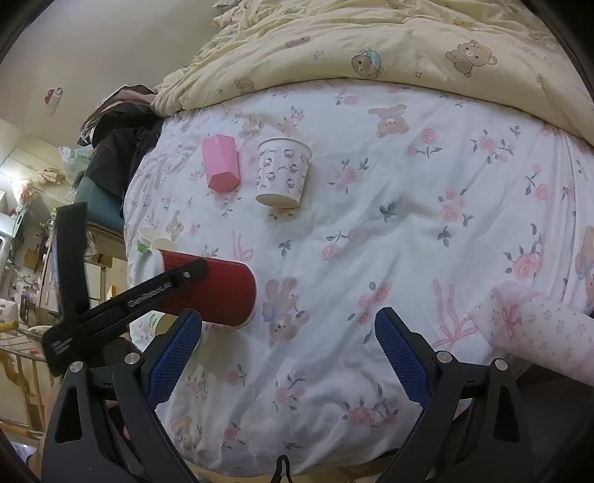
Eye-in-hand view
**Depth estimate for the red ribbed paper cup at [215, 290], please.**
22.5 centimetres

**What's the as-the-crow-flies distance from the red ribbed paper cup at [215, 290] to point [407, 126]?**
28.5 centimetres

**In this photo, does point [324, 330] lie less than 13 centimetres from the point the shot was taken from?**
no

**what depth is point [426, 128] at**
20.1 centimetres

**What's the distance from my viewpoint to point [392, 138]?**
22.5 centimetres

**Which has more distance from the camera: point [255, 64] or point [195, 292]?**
point [255, 64]

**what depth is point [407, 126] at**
21.6 centimetres

